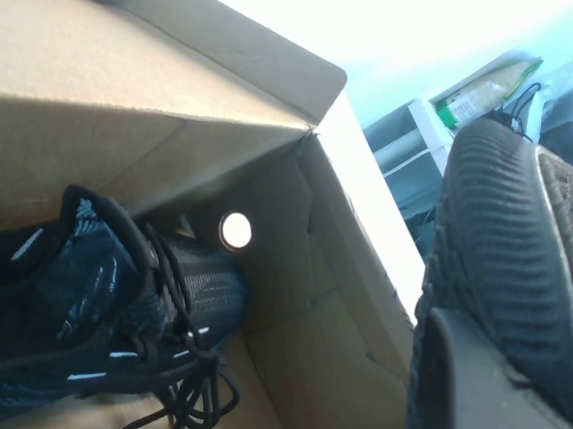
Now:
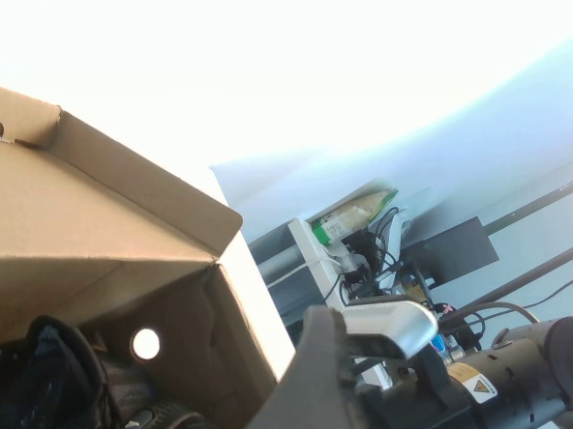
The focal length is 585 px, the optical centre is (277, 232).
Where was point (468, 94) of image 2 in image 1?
out of view
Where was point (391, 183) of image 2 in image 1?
[533, 53]
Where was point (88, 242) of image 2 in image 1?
[137, 93]
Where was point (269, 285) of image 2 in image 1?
[386, 173]
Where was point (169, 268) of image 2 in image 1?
[252, 134]
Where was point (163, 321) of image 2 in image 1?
[253, 204]
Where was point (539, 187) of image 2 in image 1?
out of view
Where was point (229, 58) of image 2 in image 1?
out of view
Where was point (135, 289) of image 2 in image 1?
[212, 162]
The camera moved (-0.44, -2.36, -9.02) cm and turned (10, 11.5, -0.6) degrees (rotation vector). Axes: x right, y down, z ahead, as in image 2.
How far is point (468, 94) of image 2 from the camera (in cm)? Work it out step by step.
Same point in image 1: out of view, so can't triangulate
Estimated depth ≈ 122.3 cm
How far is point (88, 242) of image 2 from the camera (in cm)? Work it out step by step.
Same point in image 1: (137, 93)
Lens distortion: small
With the camera's turn undone = (137, 93) rotated by (-10, -11.5, 0.6) degrees = (11, 190)
Shift in x = 11 - 88 = -77 px
Pixels from centre = 11 - 277 = -266 px
Depth = (focal length × move right - pixels from centre × move ahead) / shift = (585 × (-0.44) - (-266) × (-9.02)) / (-77) = (-257.4 - 2399.32) / (-77) = -2656.72 / (-77) = 34.5 cm
